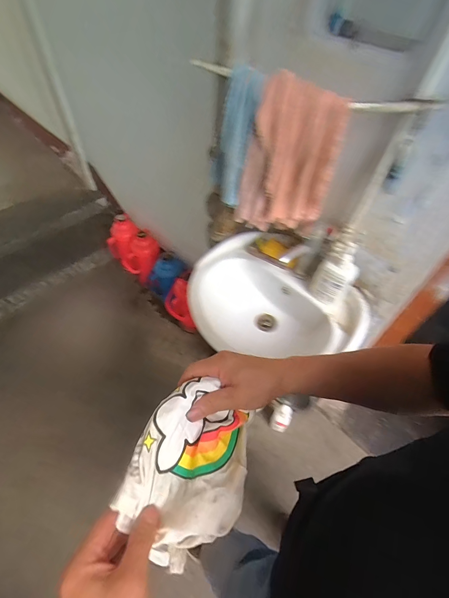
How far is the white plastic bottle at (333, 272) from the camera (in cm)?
80.1
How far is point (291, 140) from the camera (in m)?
0.641
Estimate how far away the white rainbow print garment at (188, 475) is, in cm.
31.6
